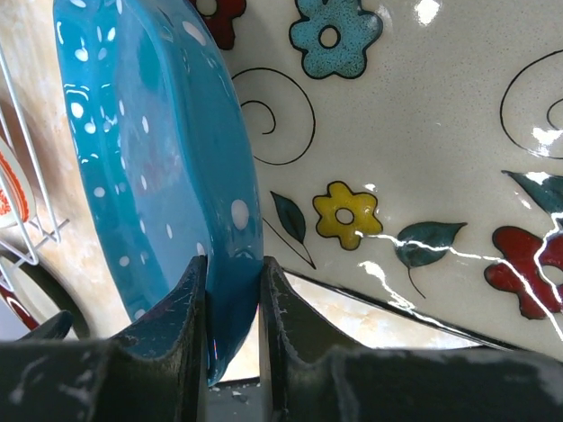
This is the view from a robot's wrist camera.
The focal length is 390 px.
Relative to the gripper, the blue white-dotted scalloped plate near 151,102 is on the left.
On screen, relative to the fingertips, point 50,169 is higher.
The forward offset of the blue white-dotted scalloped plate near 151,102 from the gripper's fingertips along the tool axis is 7.4 centimetres.
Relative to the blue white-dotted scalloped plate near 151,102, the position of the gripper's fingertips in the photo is lower.
